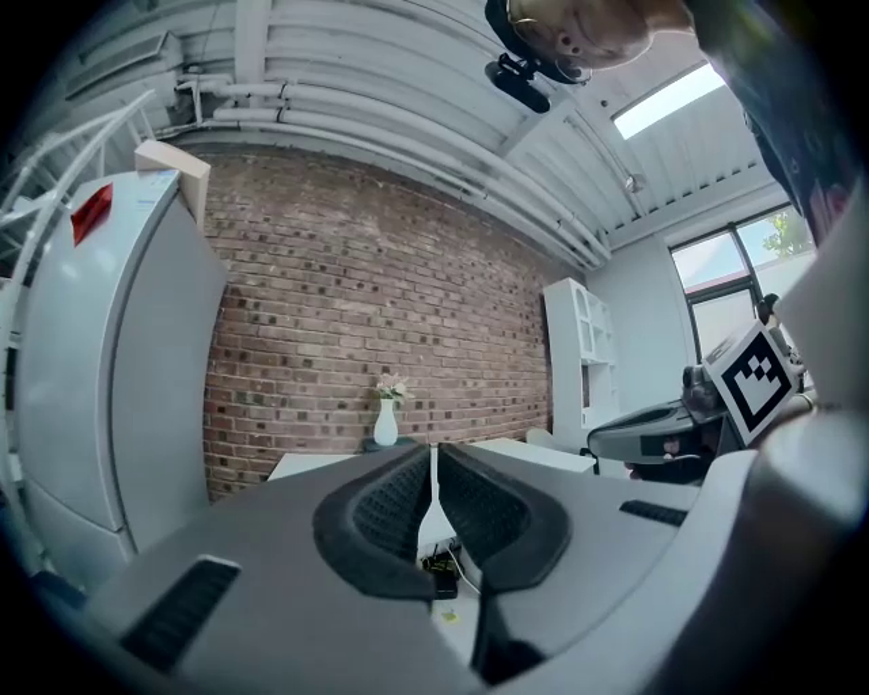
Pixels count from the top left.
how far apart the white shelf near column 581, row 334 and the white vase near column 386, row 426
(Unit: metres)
Around 1.59 m.
